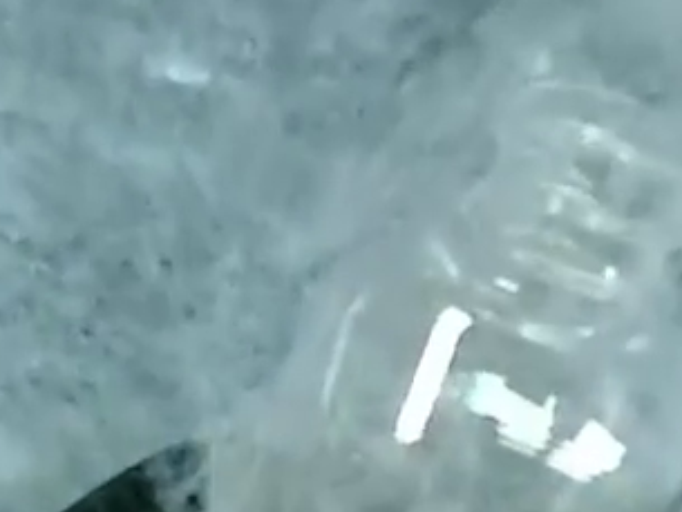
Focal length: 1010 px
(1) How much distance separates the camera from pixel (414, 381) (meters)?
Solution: around 0.124 m
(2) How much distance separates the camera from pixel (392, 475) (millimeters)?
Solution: around 126 mm
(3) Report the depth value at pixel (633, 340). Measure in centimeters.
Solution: around 12.2 cm
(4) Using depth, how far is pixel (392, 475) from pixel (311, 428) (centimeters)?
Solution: around 1.2 cm
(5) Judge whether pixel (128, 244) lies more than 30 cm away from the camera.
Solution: no
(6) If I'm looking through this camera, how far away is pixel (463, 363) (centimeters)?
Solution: around 12.5 cm
